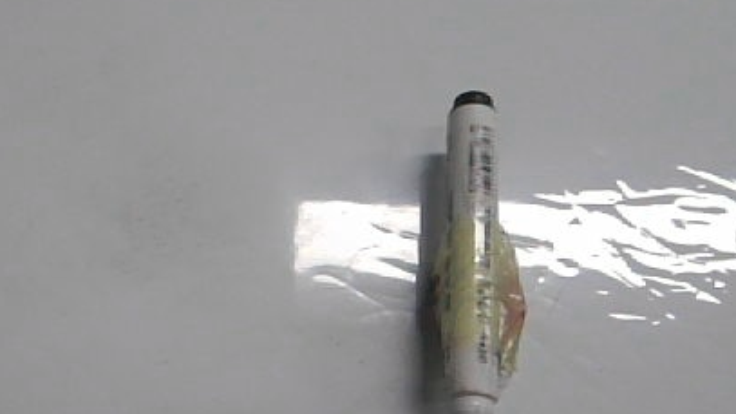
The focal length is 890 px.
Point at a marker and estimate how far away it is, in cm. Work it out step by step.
Pixel: (474, 360)
Opposite edges: (447, 289), (494, 289)
Span in the image = 494 - 447 = 47 px
Real span ≈ 1.4 cm
Depth = focal length * real span / span in the image = 890 * 1.4 / 47 = 26.5 cm
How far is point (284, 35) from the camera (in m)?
0.325
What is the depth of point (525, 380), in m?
0.282
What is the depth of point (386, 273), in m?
0.294
